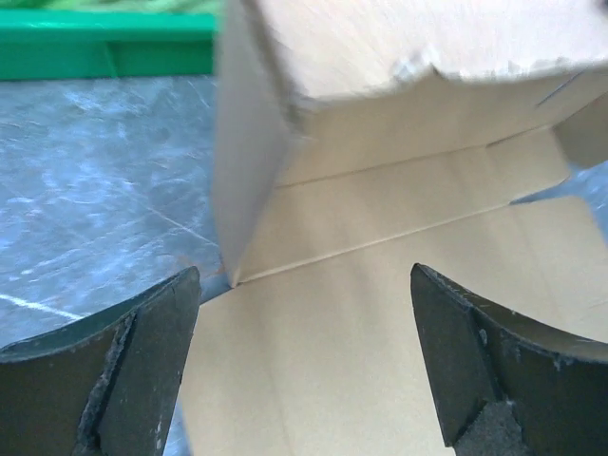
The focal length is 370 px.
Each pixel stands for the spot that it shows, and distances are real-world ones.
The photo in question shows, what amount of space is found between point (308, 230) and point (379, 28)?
0.189m

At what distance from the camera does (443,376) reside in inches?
4.52

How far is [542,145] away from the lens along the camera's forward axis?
370 millimetres

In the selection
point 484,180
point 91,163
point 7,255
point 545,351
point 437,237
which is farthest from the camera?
point 484,180

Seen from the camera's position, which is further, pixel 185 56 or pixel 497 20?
pixel 185 56

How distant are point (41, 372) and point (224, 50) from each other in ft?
0.323

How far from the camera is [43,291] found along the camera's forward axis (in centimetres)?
21.7

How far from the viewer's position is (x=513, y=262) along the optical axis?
31.7 cm

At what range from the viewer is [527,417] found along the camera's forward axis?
0.230 ft

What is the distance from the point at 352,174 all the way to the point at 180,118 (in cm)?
13.7

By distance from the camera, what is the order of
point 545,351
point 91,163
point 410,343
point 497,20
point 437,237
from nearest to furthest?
point 545,351
point 497,20
point 91,163
point 410,343
point 437,237

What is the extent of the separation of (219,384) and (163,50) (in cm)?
21.9

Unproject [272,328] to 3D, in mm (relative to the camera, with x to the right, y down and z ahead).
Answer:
(-25, 66, 246)

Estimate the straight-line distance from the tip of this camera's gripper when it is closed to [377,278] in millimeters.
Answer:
140

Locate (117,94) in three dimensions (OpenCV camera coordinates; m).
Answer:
(-0.138, -0.096, 0.264)

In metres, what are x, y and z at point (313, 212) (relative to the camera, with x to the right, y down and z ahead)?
(0.002, -0.012, 0.279)

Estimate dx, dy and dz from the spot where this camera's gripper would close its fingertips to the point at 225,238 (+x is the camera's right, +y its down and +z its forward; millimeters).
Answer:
(-47, -14, 68)

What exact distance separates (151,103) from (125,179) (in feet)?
0.204

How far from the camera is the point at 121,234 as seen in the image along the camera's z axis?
0.238 metres

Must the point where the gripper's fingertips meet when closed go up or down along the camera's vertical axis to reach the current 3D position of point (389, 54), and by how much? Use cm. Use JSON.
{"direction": "up", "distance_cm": 6.2}

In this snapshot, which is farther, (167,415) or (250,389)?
(250,389)

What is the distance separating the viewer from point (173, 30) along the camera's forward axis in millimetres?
222

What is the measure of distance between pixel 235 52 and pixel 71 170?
0.623ft

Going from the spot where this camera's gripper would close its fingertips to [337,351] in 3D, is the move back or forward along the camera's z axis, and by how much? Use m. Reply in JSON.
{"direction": "forward", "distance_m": 0.105}

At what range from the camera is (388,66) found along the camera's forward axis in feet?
0.292

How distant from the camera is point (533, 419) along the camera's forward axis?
6.9 centimetres

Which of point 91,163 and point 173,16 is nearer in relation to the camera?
point 173,16
